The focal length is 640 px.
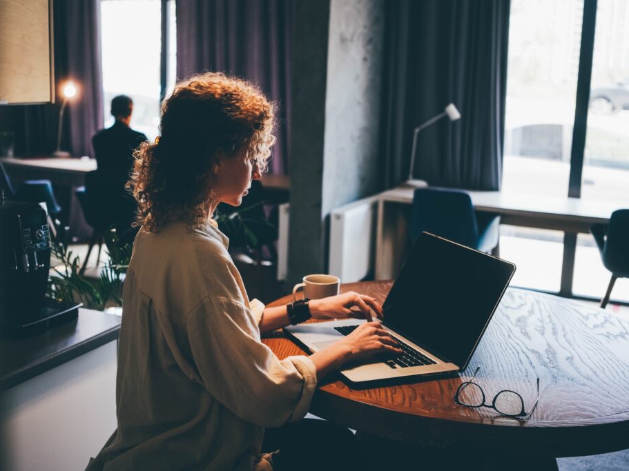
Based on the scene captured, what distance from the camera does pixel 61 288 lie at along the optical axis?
7.82ft

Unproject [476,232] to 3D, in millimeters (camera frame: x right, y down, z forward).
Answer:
(913, -20, 3633)

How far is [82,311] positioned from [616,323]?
1412 millimetres

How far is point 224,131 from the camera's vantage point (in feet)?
3.95

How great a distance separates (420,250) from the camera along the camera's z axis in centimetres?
156

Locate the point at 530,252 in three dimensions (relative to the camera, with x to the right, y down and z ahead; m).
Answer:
(1.57, 0.12, 4.69)

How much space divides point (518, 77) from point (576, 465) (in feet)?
9.64

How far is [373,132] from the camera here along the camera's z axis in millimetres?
4524

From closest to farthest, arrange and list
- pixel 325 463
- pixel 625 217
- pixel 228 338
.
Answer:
pixel 228 338 → pixel 325 463 → pixel 625 217

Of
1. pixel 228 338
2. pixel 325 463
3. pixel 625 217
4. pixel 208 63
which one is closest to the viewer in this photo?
pixel 228 338

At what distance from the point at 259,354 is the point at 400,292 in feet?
1.75

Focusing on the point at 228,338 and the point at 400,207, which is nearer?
the point at 228,338

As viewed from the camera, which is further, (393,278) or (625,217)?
(393,278)

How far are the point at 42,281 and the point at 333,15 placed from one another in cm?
256

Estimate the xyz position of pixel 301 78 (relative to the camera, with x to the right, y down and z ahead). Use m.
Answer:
(-0.08, -0.91, 3.72)

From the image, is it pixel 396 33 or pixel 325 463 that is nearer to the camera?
pixel 325 463

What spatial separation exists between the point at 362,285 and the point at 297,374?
2.49ft

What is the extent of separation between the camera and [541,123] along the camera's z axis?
443 cm

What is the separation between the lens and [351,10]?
3839 millimetres

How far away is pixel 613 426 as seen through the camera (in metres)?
1.12

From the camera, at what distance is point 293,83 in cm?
374

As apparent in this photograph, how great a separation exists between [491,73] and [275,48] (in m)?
1.63

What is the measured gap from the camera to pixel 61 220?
5572mm
